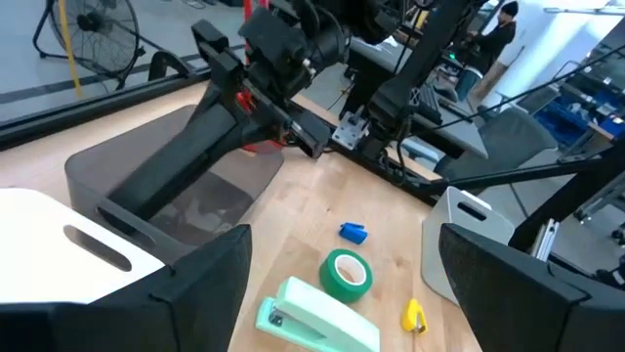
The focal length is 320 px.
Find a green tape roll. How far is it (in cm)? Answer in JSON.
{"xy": [346, 277], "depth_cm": 37.5}
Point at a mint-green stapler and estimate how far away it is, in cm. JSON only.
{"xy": [305, 317], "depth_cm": 28.3}
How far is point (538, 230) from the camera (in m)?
0.611
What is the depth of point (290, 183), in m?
0.500
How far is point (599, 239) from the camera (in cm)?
355.0
